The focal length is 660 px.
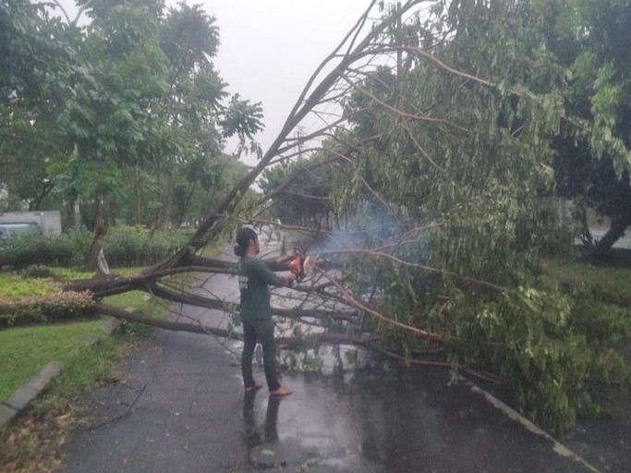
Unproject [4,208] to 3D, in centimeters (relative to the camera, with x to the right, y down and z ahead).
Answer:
(-3005, -272, 6377)

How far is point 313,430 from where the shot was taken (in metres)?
5.62

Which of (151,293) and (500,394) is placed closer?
(500,394)

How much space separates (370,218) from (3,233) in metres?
23.2

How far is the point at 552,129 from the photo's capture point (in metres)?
6.42

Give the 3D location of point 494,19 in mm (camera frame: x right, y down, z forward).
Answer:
(1882, -2275, 6938)

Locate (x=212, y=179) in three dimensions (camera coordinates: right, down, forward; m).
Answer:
(-2.19, -1.20, 13.96)

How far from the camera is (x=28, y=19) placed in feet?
22.9

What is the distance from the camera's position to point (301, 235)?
7.91m

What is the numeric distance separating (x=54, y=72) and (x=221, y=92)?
1032 cm

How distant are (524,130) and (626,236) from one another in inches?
1239

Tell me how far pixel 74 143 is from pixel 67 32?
49.8 inches

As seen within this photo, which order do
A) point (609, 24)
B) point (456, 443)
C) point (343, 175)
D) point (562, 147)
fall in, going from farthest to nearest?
point (562, 147)
point (609, 24)
point (343, 175)
point (456, 443)

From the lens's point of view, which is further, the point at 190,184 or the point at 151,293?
the point at 190,184

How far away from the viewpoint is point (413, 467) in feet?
15.8

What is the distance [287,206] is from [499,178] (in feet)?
10.7

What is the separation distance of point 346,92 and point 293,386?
3.74 m

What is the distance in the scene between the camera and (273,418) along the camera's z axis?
19.5ft

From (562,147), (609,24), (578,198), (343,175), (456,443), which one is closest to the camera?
(456,443)

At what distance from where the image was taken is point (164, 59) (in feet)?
39.8

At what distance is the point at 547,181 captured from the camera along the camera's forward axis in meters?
6.60

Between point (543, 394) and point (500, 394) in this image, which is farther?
point (500, 394)

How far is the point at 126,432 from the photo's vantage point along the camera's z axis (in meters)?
5.64
